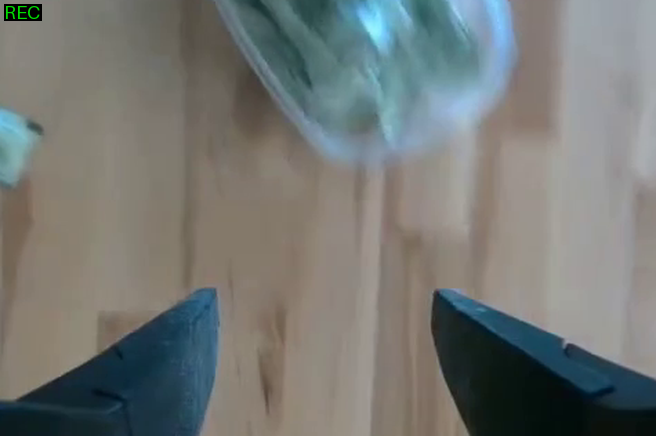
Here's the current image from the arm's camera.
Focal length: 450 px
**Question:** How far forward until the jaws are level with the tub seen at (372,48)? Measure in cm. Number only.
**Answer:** 8

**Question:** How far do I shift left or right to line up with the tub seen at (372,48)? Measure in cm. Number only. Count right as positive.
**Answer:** 2

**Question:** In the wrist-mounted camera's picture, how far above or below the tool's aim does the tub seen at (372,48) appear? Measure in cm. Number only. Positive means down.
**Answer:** -6

